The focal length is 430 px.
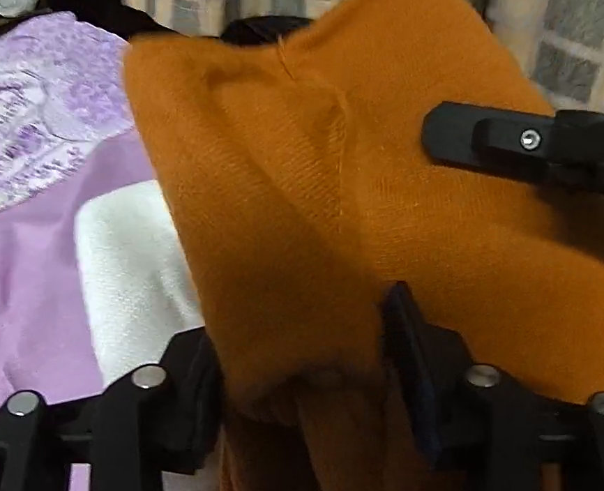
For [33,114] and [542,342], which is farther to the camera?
[33,114]

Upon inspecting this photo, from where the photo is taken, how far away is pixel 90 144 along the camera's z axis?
37.0 cm

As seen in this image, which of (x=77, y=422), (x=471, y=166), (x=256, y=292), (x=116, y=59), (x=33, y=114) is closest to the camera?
(x=77, y=422)

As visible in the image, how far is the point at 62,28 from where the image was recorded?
444 mm

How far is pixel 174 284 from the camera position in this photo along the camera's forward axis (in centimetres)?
15.9

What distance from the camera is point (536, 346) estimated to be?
106mm

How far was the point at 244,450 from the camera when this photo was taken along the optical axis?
9.4 centimetres

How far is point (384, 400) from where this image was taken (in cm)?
9.7

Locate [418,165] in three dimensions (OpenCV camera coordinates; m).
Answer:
(0.036, -0.024, 0.128)

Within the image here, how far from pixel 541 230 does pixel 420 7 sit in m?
0.095

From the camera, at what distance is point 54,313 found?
0.250 metres

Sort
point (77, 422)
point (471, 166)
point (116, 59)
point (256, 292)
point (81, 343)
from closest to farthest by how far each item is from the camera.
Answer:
point (77, 422) → point (256, 292) → point (471, 166) → point (81, 343) → point (116, 59)

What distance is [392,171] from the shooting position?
129 millimetres

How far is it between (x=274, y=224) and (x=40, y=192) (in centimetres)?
31.9

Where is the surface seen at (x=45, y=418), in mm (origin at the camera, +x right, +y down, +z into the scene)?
(-49, 35, 68)

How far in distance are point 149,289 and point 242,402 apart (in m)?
0.081

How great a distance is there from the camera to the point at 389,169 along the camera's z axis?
0.129 metres

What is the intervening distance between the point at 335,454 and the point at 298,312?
1.37 inches

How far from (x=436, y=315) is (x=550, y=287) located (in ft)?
0.115

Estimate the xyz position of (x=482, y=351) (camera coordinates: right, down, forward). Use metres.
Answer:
(0.049, 0.031, 0.109)

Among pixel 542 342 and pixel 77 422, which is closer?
pixel 77 422

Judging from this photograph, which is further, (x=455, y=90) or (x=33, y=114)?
(x=33, y=114)

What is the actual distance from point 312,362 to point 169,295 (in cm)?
8.2
